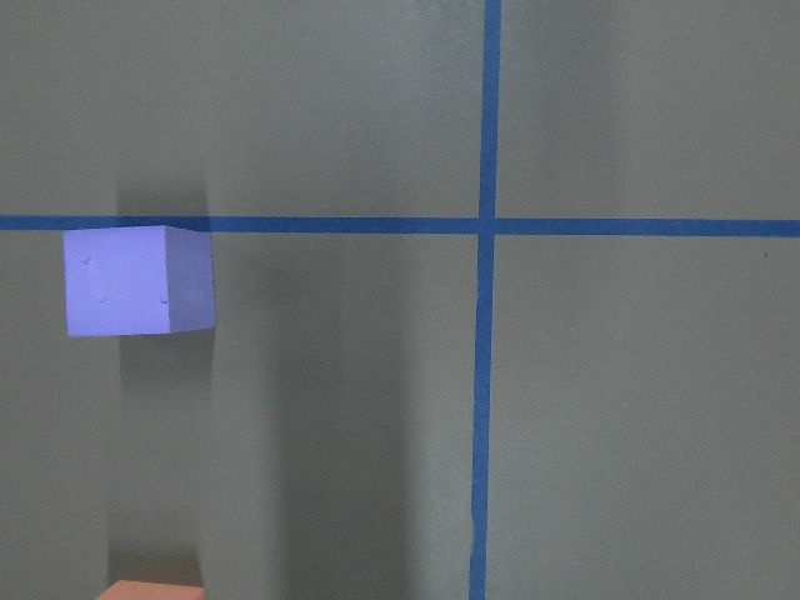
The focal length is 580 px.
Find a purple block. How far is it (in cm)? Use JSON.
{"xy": [138, 280], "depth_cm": 32.1}
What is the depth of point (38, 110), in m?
0.390
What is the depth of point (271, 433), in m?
0.375
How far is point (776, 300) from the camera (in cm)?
34.1
